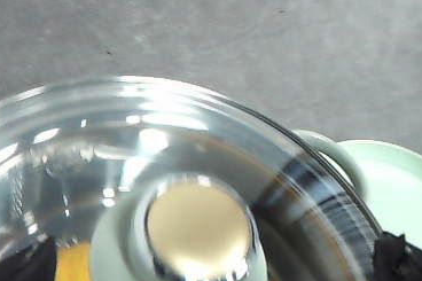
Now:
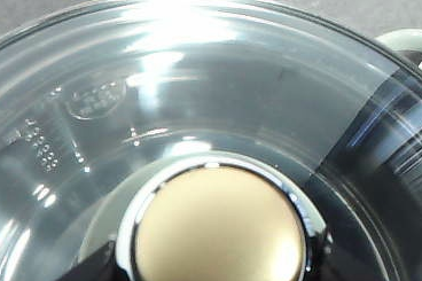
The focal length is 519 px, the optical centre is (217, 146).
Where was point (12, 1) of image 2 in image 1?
out of view
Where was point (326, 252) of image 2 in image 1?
on the gripper
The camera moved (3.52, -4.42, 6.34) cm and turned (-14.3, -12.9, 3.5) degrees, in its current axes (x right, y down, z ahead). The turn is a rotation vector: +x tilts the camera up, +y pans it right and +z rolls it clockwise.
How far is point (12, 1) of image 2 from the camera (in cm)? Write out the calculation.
Same point in image 1: out of view, so can't triangulate
Depth by eye ≈ 36.8 cm
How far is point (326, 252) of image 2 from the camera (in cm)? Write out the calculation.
Same point in image 1: it moves with the camera, so can't triangulate
Depth by eye ≈ 11.8 cm
